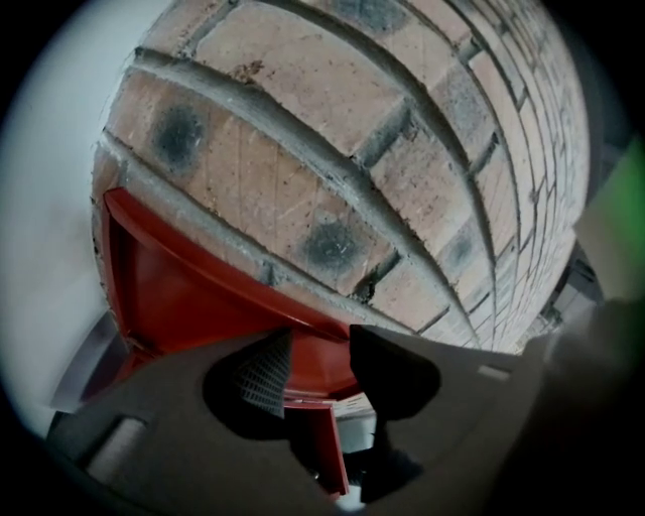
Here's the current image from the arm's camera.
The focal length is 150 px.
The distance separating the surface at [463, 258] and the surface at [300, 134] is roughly 15 cm.
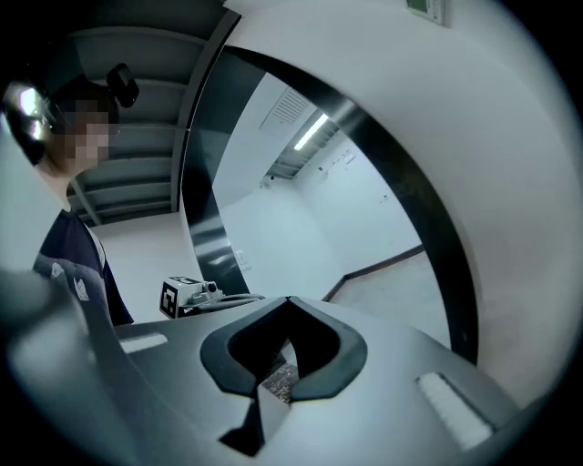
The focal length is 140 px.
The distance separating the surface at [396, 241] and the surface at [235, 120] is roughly 323 cm.
